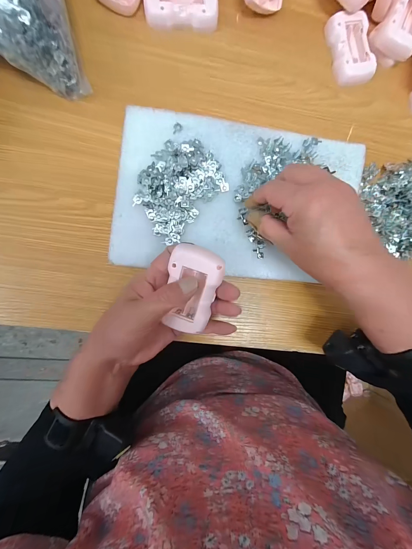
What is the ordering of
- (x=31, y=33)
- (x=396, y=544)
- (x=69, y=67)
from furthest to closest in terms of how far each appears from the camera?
(x=69, y=67) → (x=31, y=33) → (x=396, y=544)

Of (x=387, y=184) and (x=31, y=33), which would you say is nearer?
(x=31, y=33)

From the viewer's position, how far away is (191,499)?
7.90 inches

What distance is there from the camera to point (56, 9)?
0.757 feet

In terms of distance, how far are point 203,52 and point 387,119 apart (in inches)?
10.59

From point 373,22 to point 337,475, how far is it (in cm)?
54.5

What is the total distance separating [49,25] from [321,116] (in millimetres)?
318

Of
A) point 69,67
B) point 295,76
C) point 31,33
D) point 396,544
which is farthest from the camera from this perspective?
point 295,76

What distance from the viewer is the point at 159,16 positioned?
278 mm

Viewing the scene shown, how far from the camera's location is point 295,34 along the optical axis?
31.2 centimetres

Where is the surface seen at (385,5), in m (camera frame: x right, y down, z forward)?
(0.232, -0.347, 0.308)

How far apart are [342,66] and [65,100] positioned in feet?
1.141

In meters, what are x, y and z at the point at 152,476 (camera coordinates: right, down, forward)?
(-0.050, 0.188, 0.222)

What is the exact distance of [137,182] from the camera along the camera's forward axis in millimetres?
275

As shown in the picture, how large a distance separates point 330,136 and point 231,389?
1.227 feet

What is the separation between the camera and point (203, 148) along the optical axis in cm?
28.6

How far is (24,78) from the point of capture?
0.271 m

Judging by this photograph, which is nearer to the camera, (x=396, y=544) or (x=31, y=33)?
(x=396, y=544)

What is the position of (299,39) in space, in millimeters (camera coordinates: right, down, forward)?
(122, -309, 313)

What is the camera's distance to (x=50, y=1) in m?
0.224

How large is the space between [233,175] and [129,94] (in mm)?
163

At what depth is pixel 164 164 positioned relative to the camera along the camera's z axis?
0.278m

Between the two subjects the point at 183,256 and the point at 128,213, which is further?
the point at 128,213
